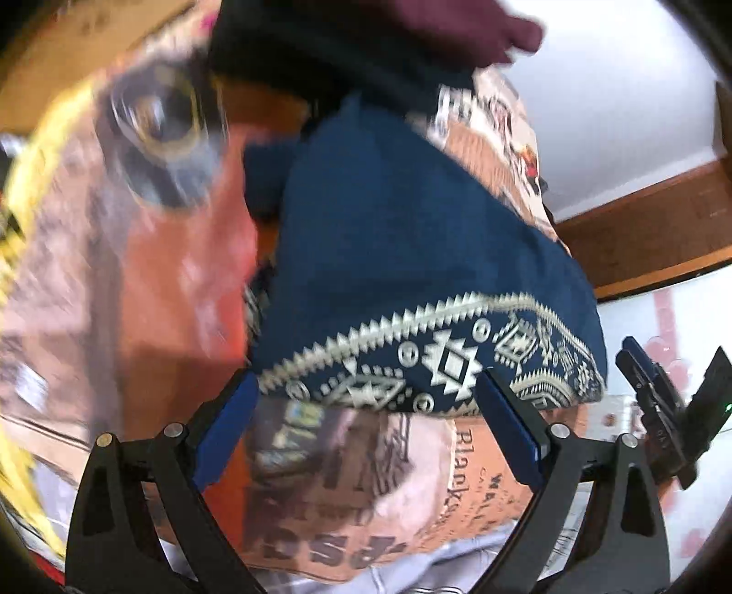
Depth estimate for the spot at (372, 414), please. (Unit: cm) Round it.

14

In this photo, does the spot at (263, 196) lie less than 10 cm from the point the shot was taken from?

nope

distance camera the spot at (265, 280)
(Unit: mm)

176

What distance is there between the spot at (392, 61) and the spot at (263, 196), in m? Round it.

0.15

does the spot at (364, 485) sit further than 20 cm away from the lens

nope

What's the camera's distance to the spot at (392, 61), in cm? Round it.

16

